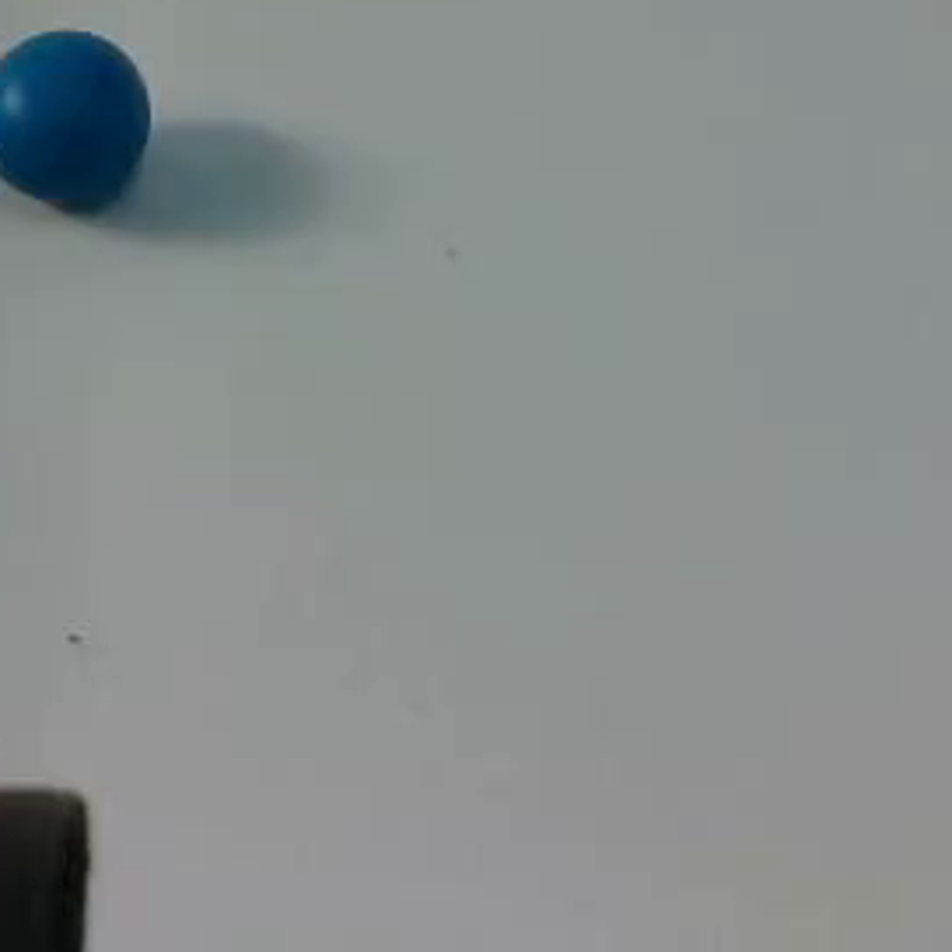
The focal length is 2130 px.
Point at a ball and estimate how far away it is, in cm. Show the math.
Location: (64, 120)
Endpoints: (37, 198), (92, 32)
Apparent span = √((92 - 37)² + (198 - 32)²) = 175 px
Actual span ≈ 4.2 cm
Distance = focal length · actual span / apparent span = 2130 · 4.2 / 175 = 51.1 cm
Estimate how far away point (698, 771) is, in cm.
41.6
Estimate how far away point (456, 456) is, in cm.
47.0
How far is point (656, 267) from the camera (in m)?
0.503
